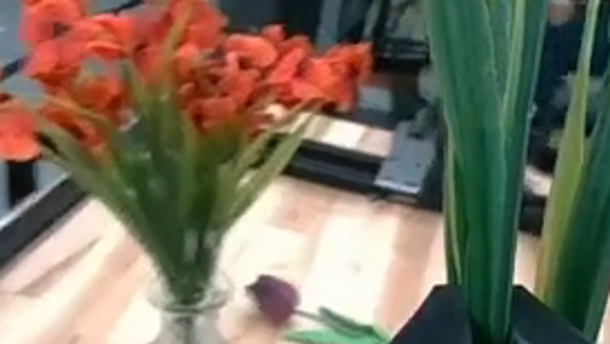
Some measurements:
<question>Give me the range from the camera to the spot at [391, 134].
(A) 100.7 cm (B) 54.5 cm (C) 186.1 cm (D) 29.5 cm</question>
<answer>A</answer>
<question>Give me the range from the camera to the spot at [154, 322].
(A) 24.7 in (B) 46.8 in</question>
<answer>A</answer>
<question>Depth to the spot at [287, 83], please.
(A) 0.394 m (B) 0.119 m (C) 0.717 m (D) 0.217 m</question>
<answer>A</answer>
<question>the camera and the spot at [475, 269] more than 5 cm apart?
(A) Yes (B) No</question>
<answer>A</answer>
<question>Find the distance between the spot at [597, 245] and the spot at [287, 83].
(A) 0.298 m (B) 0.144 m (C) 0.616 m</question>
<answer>A</answer>
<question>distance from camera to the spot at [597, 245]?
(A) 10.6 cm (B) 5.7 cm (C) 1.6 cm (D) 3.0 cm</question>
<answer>A</answer>
